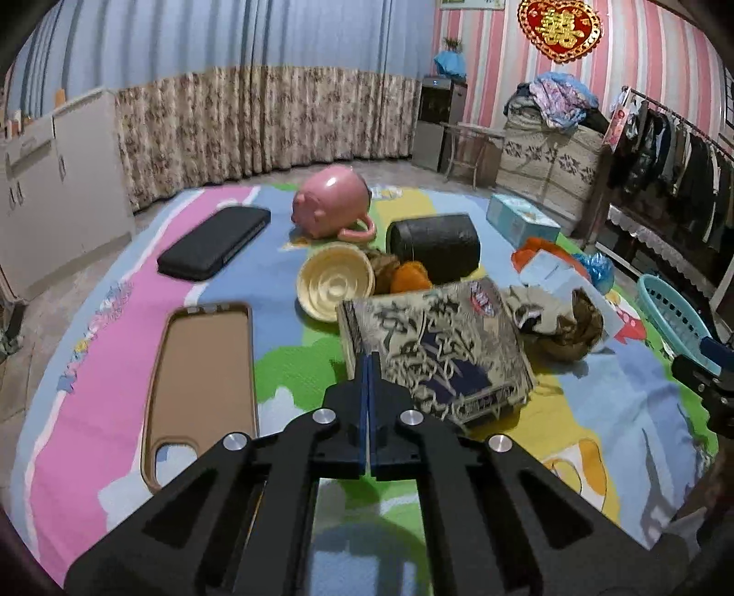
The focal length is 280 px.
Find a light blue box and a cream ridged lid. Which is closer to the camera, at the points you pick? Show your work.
Light blue box: at (516, 218), depth ≈ 34.8 cm
Cream ridged lid: at (337, 272), depth ≈ 22.3 cm
Compare the depths: 22.3 < 34.8
Answer: cream ridged lid
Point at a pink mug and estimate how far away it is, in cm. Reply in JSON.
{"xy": [332, 199], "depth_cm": 28.9}
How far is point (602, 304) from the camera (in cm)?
20.4
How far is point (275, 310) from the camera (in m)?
0.22
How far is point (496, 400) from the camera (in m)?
0.14
